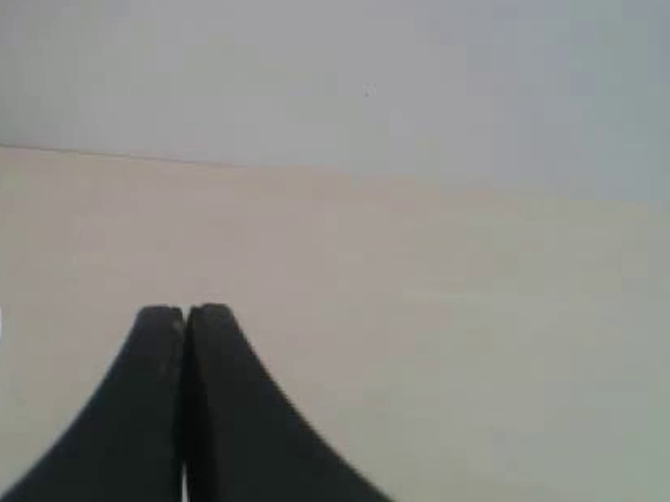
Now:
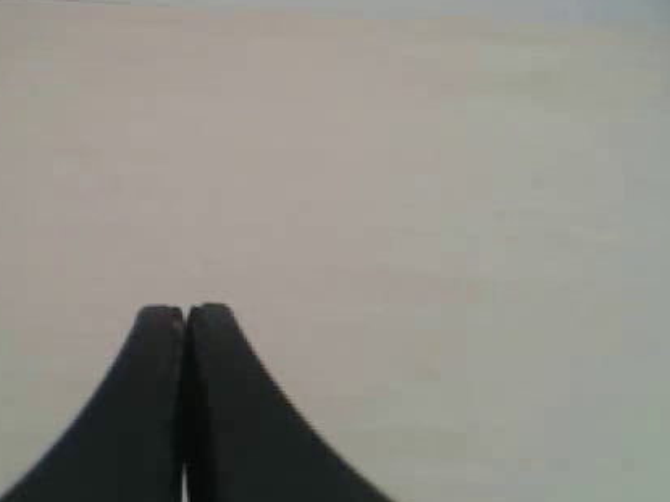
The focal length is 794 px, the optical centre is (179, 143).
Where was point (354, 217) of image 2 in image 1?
[417, 407]
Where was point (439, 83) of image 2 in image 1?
[503, 260]
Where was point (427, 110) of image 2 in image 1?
[490, 290]
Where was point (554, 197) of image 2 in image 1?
[620, 395]
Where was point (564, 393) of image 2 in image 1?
out of view
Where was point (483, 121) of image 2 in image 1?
[548, 306]
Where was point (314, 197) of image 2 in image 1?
[377, 383]
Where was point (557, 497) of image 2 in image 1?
out of view
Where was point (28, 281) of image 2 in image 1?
hidden
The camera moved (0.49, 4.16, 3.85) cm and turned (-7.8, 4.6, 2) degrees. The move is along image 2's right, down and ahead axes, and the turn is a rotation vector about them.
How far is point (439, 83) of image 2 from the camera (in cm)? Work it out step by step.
Same point in image 1: (503, 260)
Lens distortion: small
Without the rotation = (503, 260) rotated by (7.8, -4.6, -2) degrees = (430, 139)
Disparity in y = 139 - 83 = 56 px
Pixels from centre = 139 - 143 = -4 px
Depth = (focal length × move down - pixels from centre × move ahead) / disparity = (794 × 4.16 - (-4) × 3.85) / 56 = (3303.04 - (-15.4)) / 56 = 3318.44 / 56 = 59.3 cm
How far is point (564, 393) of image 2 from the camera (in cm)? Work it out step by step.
Same point in image 1: out of view, so can't triangulate
Estimated depth ≈ 35.7 cm
